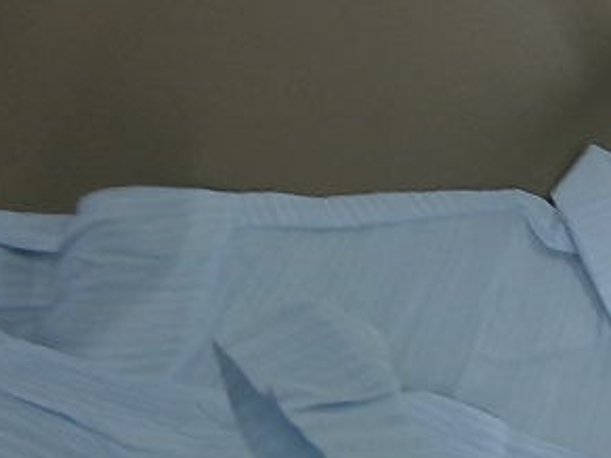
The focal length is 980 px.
From the lens, point (181, 232) is about 428 mm away.
In the real scene, point (66, 59) and point (290, 78) are separated by 97 mm, point to point.
As the crow flies, point (32, 343) to point (357, 351) is 131 mm.
Point (66, 59) is at a depth of 442 mm.
From the lens, point (357, 351) is about 425 mm away.
